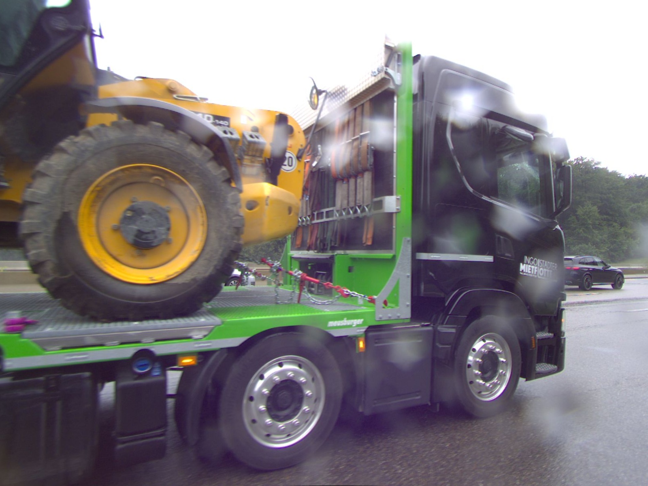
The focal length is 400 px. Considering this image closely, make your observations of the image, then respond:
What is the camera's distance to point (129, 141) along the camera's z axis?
7.81ft

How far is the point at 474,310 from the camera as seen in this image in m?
3.42

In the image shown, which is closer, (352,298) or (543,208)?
(352,298)

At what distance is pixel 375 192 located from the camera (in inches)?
121

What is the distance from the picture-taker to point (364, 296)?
324 centimetres

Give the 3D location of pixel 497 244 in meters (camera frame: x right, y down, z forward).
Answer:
(1.61, 0.02, 3.63)

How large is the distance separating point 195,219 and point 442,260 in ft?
6.54

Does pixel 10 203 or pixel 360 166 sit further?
pixel 360 166

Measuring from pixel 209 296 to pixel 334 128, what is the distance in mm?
1769

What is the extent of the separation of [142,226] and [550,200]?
3399 mm

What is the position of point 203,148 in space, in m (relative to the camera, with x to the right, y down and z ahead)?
(-0.98, -0.74, 3.28)

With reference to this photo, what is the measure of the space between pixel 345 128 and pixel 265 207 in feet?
3.05

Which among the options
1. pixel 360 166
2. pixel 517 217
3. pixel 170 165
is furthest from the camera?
pixel 517 217

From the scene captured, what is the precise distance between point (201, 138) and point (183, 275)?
1.17 m

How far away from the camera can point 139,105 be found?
2899 millimetres

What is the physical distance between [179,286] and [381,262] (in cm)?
146

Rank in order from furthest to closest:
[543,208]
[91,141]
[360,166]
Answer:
[543,208]
[360,166]
[91,141]

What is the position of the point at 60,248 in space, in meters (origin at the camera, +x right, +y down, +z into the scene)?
(-1.51, 0.03, 2.35)

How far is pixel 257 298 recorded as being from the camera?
11.1 feet

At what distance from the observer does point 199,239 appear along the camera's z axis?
105 inches

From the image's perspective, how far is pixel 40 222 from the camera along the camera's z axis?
230 centimetres

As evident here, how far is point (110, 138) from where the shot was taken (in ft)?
7.67

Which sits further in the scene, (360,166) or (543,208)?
(543,208)
